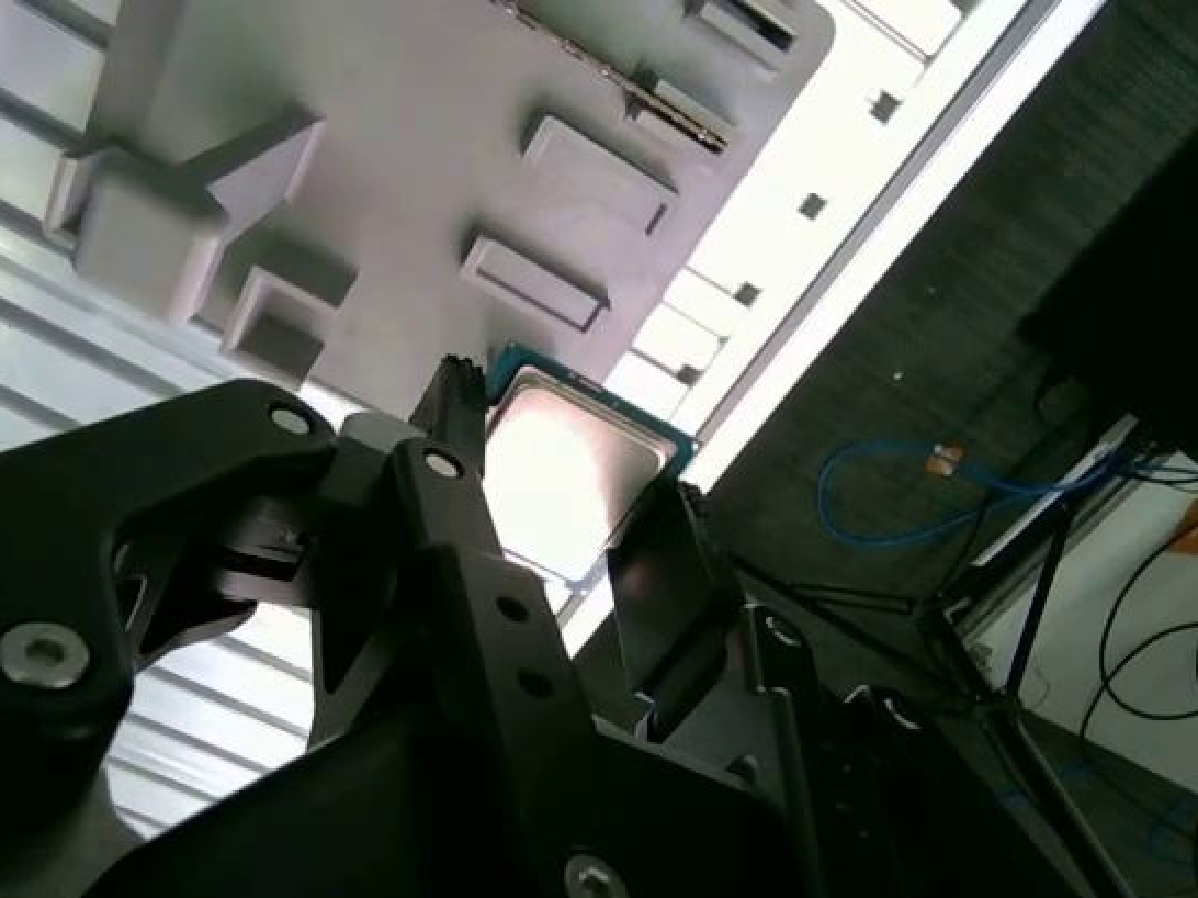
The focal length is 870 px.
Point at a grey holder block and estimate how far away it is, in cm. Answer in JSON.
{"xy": [510, 275], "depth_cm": 33.0}
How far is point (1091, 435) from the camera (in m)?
1.253
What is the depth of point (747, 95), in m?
0.302
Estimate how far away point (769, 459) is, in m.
1.322
